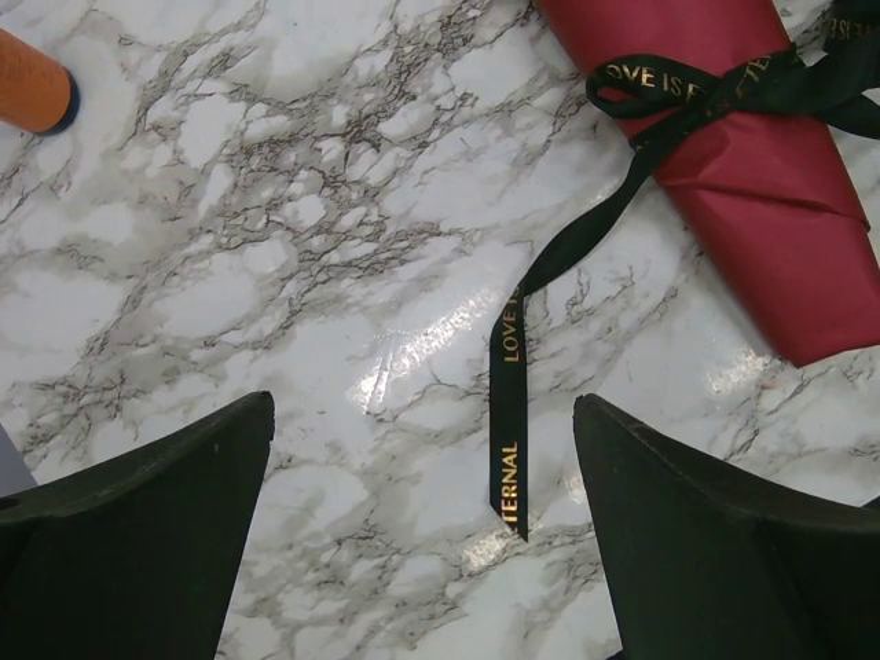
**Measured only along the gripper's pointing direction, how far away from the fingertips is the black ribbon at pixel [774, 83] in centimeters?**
19.1 cm

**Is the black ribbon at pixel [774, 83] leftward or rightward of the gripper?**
right

